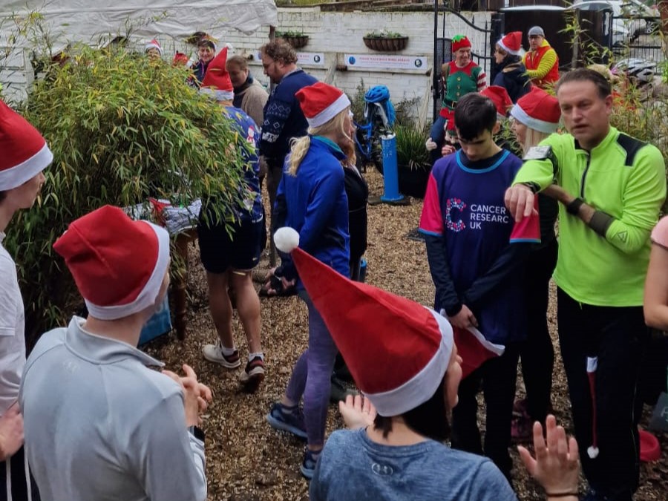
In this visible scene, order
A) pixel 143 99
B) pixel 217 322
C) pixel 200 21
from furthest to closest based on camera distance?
pixel 200 21 → pixel 217 322 → pixel 143 99

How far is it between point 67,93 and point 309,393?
1820 millimetres

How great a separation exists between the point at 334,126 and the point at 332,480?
90.9 inches

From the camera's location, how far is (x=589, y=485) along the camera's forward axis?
3.25 meters

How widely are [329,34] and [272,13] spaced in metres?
4.28

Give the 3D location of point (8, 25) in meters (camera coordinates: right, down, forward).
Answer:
(-2.74, -1.89, 6.22)

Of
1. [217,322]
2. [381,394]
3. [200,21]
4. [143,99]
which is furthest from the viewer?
[200,21]

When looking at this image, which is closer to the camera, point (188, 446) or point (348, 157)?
point (188, 446)

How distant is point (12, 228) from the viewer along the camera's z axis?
3352mm

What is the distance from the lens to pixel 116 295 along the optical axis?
6.07ft

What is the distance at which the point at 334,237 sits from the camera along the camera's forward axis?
3582 millimetres

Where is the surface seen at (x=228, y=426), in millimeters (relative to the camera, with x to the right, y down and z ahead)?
(-587, 984, 4133)

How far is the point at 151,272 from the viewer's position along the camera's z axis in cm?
190

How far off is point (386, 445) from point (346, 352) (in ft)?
0.73

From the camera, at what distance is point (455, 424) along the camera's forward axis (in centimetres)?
338

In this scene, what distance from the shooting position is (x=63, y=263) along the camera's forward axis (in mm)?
3457

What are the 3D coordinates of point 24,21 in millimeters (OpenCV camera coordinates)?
(-1743, -1286, 4156)

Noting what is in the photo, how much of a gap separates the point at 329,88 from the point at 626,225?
1566mm

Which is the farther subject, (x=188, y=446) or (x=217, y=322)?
(x=217, y=322)

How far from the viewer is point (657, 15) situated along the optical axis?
3811 millimetres

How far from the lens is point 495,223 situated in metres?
3.09

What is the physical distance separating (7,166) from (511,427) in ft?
8.20

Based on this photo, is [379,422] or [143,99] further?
[143,99]
